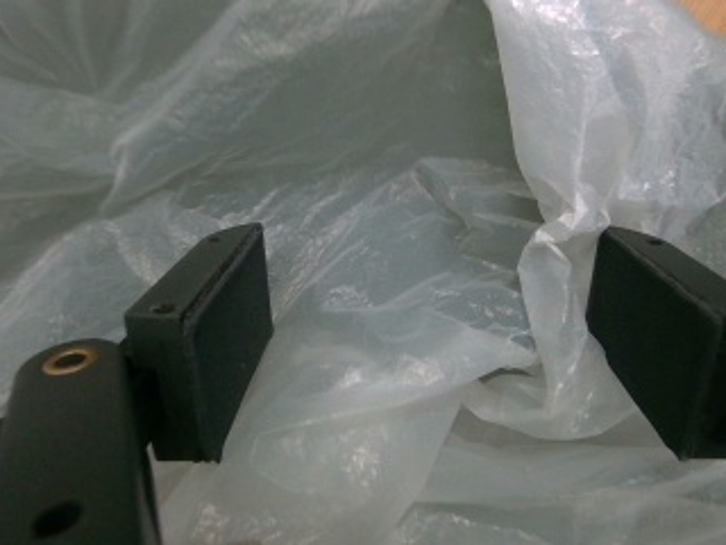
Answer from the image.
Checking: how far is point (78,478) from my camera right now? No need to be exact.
2 in.
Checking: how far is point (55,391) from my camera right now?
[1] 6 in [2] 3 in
2
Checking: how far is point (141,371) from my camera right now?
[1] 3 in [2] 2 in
1
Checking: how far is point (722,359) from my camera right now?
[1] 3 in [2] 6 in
1
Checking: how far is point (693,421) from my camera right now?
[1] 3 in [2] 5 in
1
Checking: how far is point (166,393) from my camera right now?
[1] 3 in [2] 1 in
1
